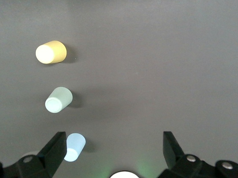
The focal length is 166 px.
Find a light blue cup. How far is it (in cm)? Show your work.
Location: (74, 147)
Edge pixels: (73, 160), (77, 133)
Apparent size = sqrt((77 - 73)**2 + (160 - 133)**2) = 27 px
True size ~ 10.3 cm
Distance = focal length * true size / apparent size = 166 * 10.3 / 27 = 63.3 cm
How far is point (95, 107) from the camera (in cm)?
62.9
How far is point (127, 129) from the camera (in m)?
0.66
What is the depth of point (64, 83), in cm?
60.4
